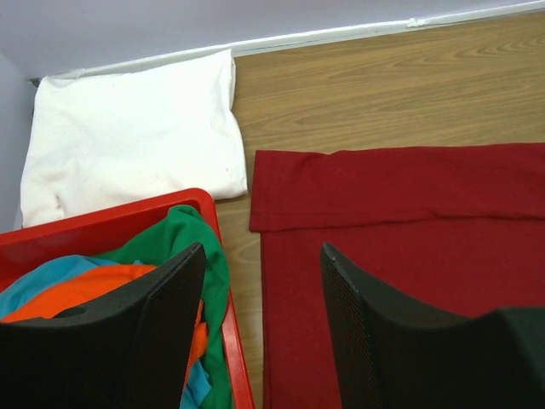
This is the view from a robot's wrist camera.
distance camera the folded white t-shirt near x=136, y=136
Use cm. 42 cm
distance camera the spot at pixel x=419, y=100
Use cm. 45 cm
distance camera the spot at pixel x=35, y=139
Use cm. 42 cm
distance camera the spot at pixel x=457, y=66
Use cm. 48 cm
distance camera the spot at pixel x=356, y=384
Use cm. 9 cm
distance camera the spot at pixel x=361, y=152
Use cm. 41 cm
